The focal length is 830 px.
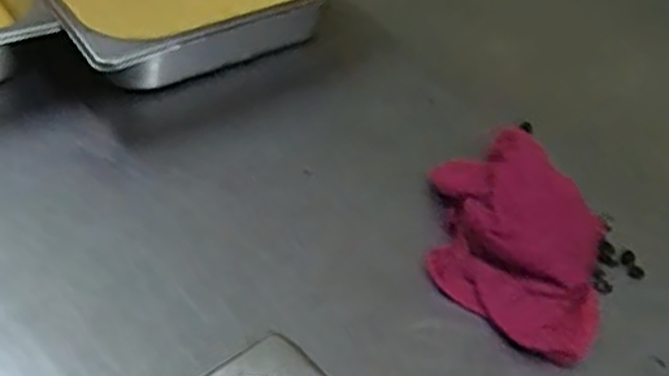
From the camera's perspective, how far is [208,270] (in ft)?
1.726

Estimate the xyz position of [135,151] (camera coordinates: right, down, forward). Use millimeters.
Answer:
(-146, -27, 597)

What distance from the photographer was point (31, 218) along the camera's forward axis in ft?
1.727

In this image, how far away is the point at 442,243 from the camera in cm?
57.1

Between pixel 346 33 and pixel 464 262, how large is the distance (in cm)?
25.0

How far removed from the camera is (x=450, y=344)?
20.22 inches

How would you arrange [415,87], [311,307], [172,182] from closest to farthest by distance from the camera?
1. [311,307]
2. [172,182]
3. [415,87]

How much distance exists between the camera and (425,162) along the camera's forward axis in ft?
2.029

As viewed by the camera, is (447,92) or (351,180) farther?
(447,92)

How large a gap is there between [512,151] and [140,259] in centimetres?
26.4

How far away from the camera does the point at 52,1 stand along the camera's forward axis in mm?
593

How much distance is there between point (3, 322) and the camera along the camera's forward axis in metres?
0.467

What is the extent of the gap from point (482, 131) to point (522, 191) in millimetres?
102

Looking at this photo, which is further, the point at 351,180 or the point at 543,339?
the point at 351,180

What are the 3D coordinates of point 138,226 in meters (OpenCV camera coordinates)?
(-0.130, 0.026, 0.538)

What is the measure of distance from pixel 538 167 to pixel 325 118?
163mm

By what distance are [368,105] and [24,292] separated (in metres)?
0.302

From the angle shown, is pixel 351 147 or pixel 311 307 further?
pixel 351 147

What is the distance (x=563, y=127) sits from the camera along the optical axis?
2.242ft

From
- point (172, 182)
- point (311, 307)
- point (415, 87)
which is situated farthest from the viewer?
point (415, 87)

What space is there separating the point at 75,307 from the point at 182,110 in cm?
21.1

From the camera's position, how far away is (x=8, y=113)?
602mm

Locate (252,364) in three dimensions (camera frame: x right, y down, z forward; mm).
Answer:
(-40, 85, 397)
